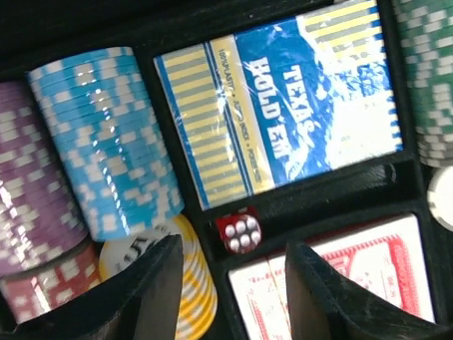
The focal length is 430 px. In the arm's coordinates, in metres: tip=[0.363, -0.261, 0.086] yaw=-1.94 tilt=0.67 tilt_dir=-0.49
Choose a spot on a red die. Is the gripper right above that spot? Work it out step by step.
Red die: at (237, 225)
Spot straight below the gripper: (222, 215)
Gap right in the picture ≈ 0.007 m
Gap up in the picture ≈ -0.005 m
Picture right, in the arm's axes = (cos(yaw), sin(yaw)) = (cos(-1.94), sin(-1.94)) = (-0.361, -0.933)
Picture up, in the arm's axes = (-sin(yaw), cos(yaw)) = (0.933, -0.361)
Move = gap right × picture right + gap up × picture up = 0.007 × (-0.361, -0.933) + (-0.005) × (0.933, -0.361) = (-0.007, -0.005) m
Goal = tip + move = (0.363, -0.261) + (-0.007, -0.005) = (0.356, -0.266) m
Length of the move = √((-0.007)² + (-0.005)²) = 0.009 m
Lined up (within 0.02 m)? 0.009 < 0.02, so yes
